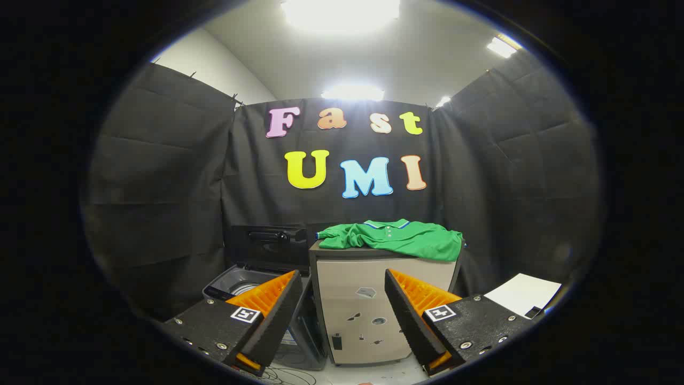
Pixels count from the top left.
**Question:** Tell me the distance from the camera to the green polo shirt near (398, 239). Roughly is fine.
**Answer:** About 424 millimeters.

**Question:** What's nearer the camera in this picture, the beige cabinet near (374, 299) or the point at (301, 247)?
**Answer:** The beige cabinet near (374, 299).

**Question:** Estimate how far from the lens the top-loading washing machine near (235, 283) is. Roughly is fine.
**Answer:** About 559 millimeters.

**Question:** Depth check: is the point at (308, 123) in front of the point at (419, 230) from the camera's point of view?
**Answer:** No.

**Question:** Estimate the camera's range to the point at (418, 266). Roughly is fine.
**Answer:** About 375 millimeters.

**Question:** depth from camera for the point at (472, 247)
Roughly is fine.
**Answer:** About 838 millimeters.

